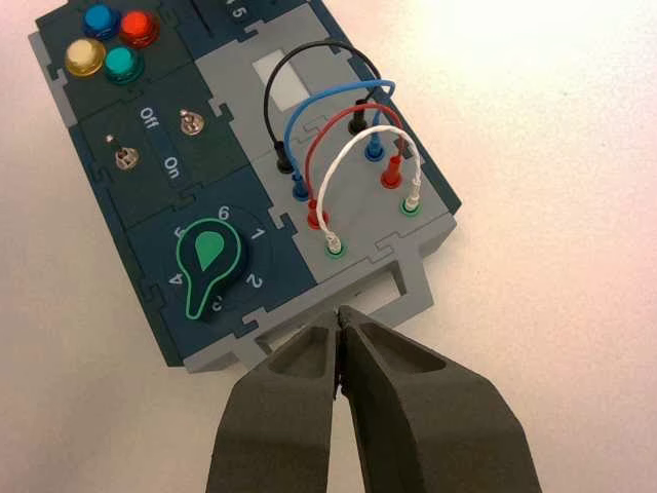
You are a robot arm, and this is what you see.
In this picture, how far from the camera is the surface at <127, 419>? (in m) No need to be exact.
0.35
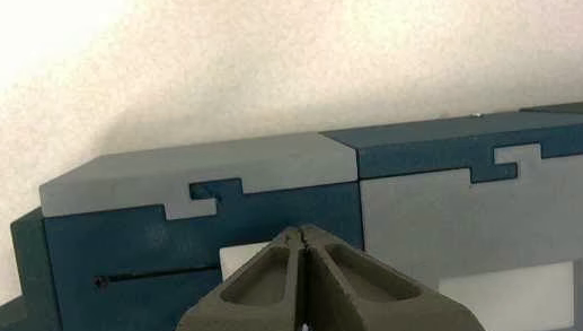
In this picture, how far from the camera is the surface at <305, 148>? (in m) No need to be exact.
0.17
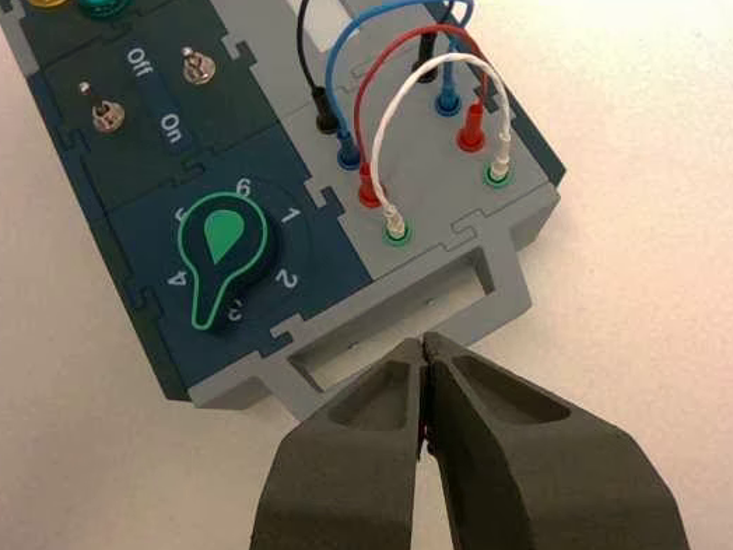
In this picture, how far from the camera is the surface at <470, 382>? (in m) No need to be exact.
0.11
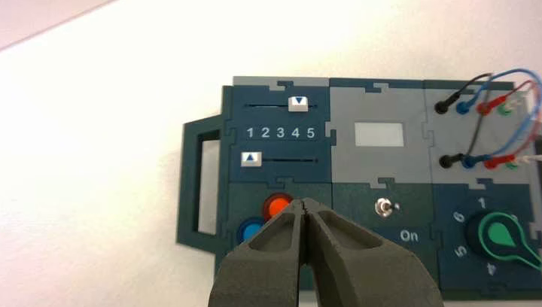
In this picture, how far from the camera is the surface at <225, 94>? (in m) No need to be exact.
0.33
